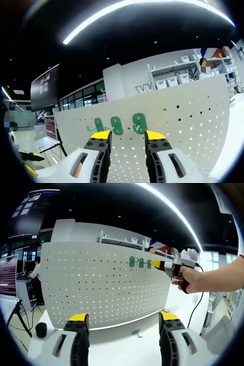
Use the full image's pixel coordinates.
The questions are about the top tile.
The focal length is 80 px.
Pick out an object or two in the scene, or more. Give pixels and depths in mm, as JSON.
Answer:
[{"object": "plate", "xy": [190, 114], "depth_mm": 114}]

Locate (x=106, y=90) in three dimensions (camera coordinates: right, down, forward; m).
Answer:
(-0.718, -0.137, 2.881)

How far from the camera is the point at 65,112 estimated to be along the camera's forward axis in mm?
250

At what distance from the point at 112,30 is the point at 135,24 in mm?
575

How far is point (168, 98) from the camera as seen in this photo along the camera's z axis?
13.1cm

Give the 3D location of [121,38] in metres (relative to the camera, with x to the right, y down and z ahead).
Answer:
(-0.140, -1.480, 1.777)

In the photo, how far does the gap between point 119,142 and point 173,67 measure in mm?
2346

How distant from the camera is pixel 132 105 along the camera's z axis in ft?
0.510

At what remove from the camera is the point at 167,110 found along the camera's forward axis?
0.132m

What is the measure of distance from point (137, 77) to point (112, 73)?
2.936ft

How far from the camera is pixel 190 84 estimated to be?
117mm

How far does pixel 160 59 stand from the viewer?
8.135ft

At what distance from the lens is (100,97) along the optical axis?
3.746 m

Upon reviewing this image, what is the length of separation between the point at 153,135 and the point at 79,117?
222mm

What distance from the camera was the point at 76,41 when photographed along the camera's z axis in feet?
4.705

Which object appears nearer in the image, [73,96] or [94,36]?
[94,36]

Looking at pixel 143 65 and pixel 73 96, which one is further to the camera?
pixel 73 96

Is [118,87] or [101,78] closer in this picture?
[118,87]
